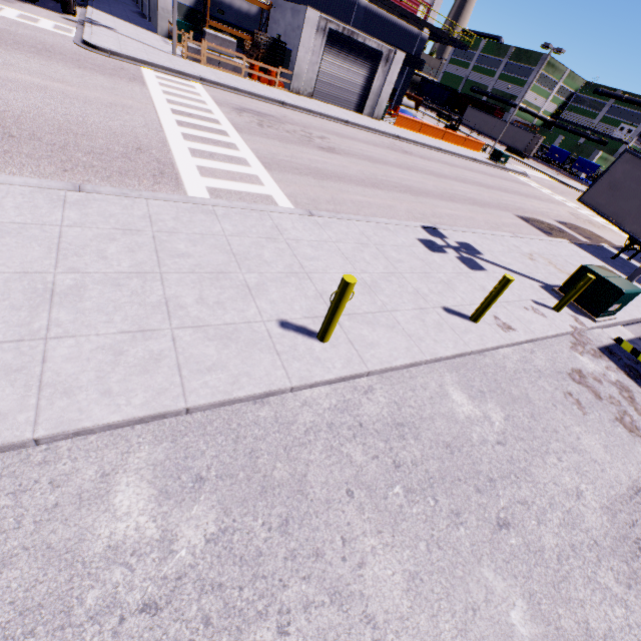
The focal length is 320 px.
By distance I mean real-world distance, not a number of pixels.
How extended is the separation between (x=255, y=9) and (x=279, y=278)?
32.3 metres

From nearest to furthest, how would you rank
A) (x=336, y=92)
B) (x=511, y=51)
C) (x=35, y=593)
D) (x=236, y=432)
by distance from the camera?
(x=35, y=593), (x=236, y=432), (x=336, y=92), (x=511, y=51)

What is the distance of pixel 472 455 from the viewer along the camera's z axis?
451cm

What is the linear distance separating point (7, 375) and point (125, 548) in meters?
2.12

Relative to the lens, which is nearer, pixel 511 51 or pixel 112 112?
pixel 112 112

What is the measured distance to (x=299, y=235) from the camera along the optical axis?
24.5 ft

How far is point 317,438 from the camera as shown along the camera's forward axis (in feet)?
13.0

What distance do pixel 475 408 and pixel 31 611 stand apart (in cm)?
549

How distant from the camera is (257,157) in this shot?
1152 cm

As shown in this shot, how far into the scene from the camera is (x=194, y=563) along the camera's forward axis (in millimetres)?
2732

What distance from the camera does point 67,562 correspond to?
8.21 feet

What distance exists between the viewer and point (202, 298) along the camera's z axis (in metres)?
4.92

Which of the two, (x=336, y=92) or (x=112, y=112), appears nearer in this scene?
(x=112, y=112)

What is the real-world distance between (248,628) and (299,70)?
29.4m

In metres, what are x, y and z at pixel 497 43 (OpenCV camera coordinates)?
(37.23, -58.32, 67.50)

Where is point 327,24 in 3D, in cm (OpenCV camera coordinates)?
(45, -2065, 2236)

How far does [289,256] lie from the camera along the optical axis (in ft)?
21.8

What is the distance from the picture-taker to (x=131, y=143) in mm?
8992

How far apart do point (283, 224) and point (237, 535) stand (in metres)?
6.32

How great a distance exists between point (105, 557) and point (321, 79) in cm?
3037

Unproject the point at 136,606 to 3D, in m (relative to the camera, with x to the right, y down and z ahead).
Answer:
(-1.40, 2.18, 2.44)

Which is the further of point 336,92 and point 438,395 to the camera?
point 336,92

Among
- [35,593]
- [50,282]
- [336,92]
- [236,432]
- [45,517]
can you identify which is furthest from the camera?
[336,92]
